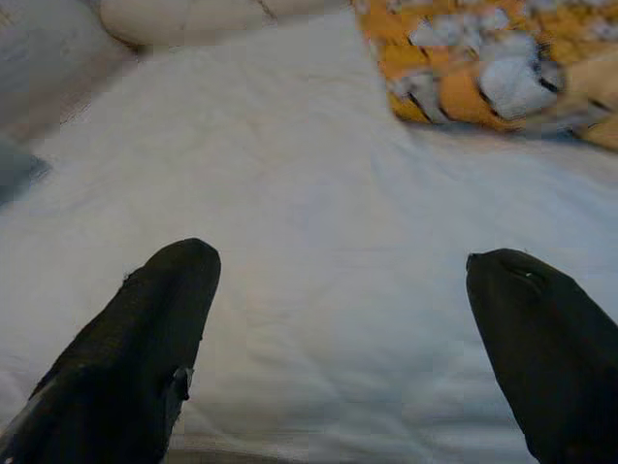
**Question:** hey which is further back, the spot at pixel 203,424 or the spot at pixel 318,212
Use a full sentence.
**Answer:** Of the spot at pixel 203,424 and the spot at pixel 318,212, the more distant from the viewpoint is the spot at pixel 318,212.

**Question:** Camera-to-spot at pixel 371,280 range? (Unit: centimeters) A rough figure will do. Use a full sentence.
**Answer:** The depth of the spot at pixel 371,280 is 37 cm.

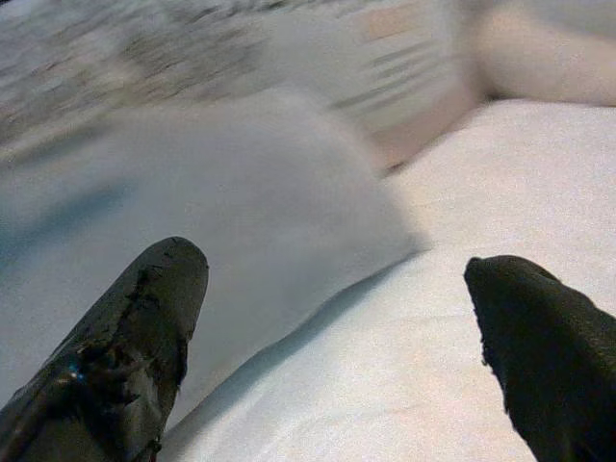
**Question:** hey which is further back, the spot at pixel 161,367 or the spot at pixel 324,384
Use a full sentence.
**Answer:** Of the spot at pixel 161,367 and the spot at pixel 324,384, the more distant from the viewpoint is the spot at pixel 324,384.

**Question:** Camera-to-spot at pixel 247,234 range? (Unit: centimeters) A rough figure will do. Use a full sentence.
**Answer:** The depth of the spot at pixel 247,234 is 28 cm.

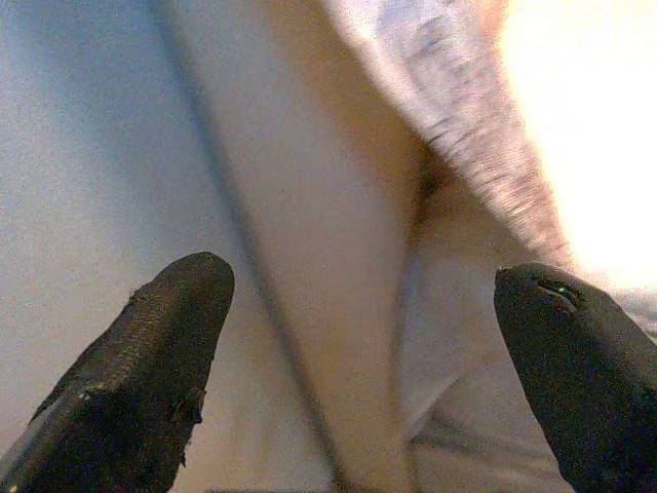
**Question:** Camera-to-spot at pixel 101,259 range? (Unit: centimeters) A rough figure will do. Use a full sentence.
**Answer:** The depth of the spot at pixel 101,259 is 31 cm.

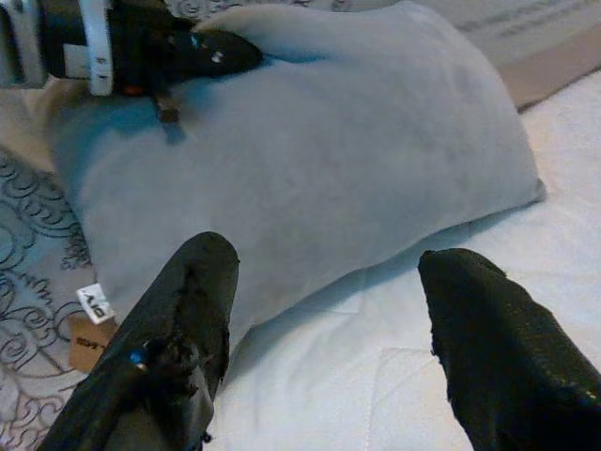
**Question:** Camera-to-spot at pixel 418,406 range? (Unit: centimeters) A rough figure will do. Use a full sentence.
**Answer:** The depth of the spot at pixel 418,406 is 23 cm.

